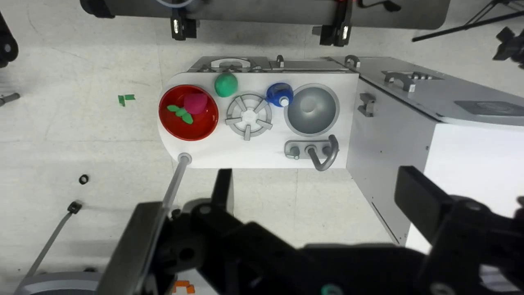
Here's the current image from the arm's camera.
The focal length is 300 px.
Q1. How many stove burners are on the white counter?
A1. There is one burner on the counter.

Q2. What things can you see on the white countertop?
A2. A red bowl, a pink and green item, a green round object, a blue object, a burner, a sink and a faucet.

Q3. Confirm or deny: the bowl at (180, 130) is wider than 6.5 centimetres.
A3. Yes.

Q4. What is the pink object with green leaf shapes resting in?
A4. It is resting in a red bowl.

